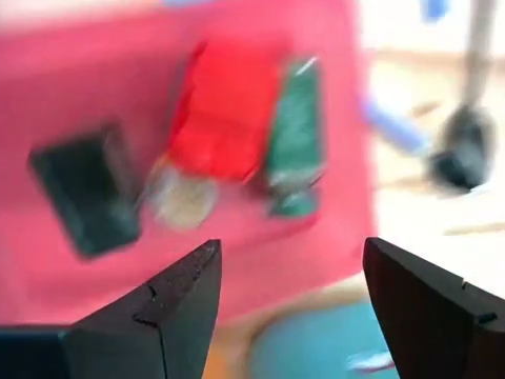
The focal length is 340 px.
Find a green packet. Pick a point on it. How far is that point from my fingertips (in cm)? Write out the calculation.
Where the fingertips would meet: pixel (294, 252), depth: about 11.0 cm
Green packet: pixel (294, 164), depth: about 22.4 cm
Forward = object depth - fingertip depth = 22.4 - 11.0 = 11.4 cm
Right of the fingertips: about 1.0 cm
Down from the fingertips: about -3.7 cm
Distance = sqrt(forward^2 + right^2 + down^2) = sqrt(11.4^2 + 1.0^2 + (-3.7)^2) = 12.0 cm
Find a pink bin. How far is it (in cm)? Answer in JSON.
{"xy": [24, 87], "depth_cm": 20.5}
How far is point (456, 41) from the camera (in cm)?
28.6
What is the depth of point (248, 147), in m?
0.17
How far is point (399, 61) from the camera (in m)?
0.28
